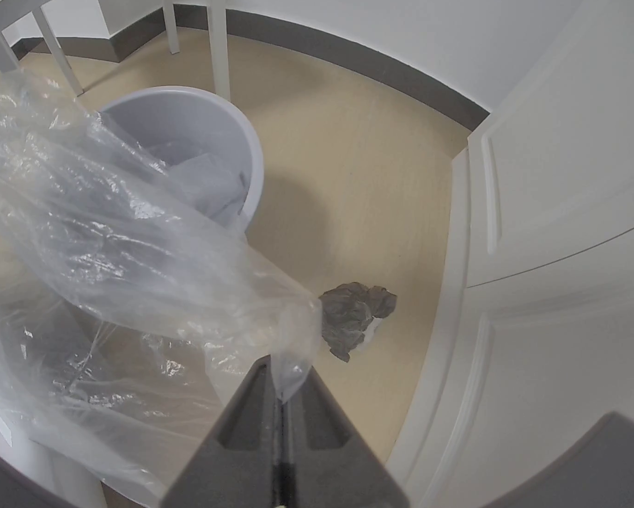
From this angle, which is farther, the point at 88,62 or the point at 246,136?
the point at 88,62

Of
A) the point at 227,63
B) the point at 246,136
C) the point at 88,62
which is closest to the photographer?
the point at 246,136

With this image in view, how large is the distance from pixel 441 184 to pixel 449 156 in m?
0.126

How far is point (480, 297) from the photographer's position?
1.127ft

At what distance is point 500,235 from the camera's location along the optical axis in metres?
0.346

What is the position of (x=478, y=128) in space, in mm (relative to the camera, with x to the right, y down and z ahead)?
(397, -285, 479)

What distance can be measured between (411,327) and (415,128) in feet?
1.725

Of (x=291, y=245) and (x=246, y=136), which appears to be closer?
(x=246, y=136)

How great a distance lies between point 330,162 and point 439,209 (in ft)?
0.918

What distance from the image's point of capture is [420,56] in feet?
1.751

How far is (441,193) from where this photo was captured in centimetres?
55.6

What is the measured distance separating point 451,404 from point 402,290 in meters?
0.217

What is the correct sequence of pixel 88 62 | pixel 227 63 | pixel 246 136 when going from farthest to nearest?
pixel 88 62, pixel 227 63, pixel 246 136

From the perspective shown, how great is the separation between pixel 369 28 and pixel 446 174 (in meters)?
0.460

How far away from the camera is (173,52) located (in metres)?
0.501

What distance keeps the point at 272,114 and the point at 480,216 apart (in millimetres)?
494

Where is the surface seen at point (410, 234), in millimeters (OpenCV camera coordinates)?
(198, -39, 497)

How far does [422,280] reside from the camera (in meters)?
0.473

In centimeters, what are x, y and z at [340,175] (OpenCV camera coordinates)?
(5.3, -16.6, 49.7)

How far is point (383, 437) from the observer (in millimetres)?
372

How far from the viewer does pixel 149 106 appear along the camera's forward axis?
191 millimetres

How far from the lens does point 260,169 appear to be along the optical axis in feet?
0.607

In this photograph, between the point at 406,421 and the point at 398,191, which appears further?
the point at 398,191
